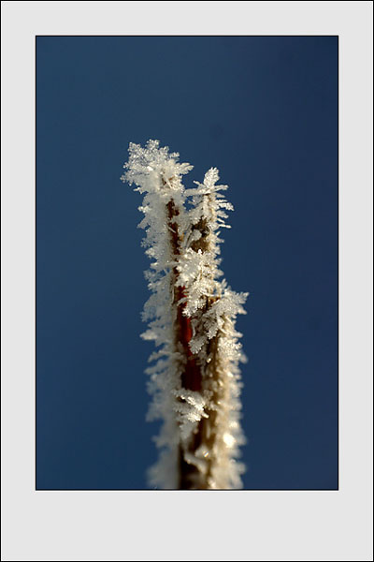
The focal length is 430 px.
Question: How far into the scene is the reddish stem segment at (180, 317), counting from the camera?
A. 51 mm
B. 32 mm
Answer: A. 51 mm

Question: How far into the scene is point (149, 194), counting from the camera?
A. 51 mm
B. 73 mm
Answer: A. 51 mm

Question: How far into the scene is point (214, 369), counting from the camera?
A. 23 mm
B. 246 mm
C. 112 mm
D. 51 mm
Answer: D. 51 mm

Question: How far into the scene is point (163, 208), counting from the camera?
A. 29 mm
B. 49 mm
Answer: B. 49 mm

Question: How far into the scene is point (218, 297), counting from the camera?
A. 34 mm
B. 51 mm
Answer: B. 51 mm

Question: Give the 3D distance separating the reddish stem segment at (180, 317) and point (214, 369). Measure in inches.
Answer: 0.3 in

